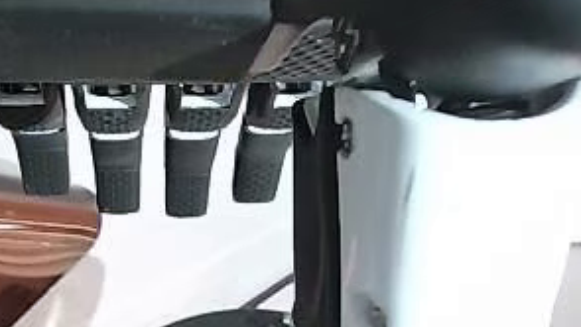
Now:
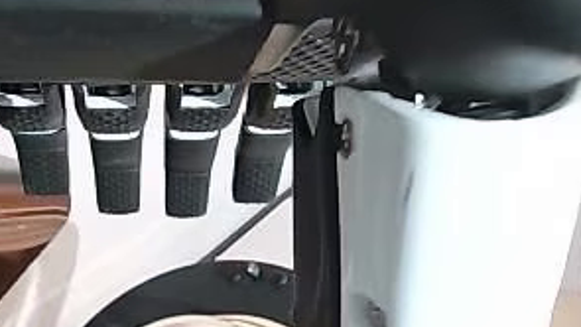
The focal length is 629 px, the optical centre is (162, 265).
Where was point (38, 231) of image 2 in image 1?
[60, 253]
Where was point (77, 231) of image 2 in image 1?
[103, 266]
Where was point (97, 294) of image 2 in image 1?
out of view
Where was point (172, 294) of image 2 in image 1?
out of view
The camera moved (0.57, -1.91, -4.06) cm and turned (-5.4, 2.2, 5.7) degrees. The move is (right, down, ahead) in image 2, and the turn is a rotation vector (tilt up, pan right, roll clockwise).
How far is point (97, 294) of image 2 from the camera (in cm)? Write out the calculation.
Same point in image 1: out of view, so can't triangulate
Estimated depth ≈ 115.1 cm
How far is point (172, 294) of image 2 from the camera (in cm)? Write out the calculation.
Same point in image 1: out of view, so can't triangulate
Estimated depth ≈ 69.6 cm
